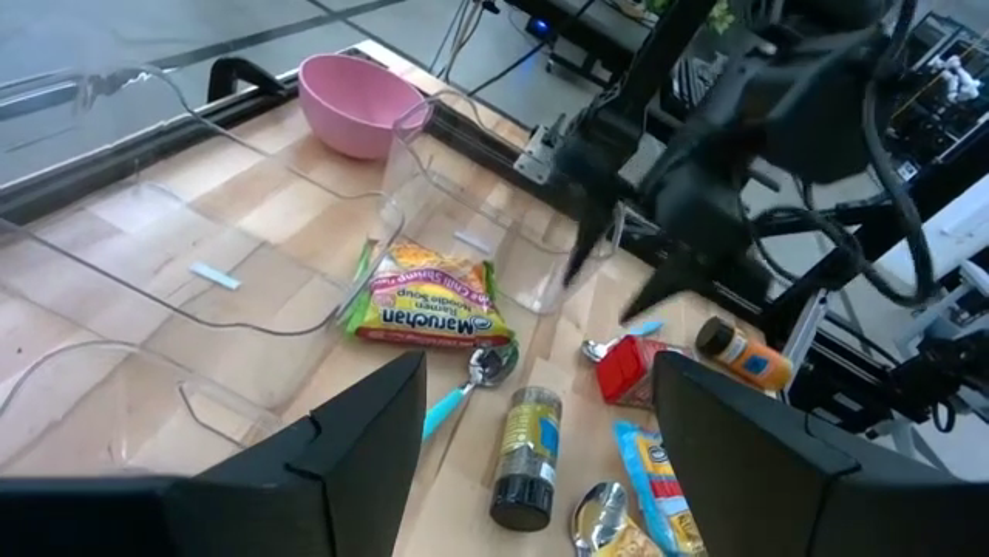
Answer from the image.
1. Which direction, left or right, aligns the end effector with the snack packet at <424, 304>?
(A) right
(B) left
B
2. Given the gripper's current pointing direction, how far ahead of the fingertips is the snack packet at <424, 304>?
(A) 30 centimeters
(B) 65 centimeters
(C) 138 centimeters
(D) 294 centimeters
A
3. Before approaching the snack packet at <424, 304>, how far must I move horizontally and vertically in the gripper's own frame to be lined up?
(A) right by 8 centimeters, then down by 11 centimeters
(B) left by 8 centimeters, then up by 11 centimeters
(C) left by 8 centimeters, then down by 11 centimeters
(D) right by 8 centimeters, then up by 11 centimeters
C
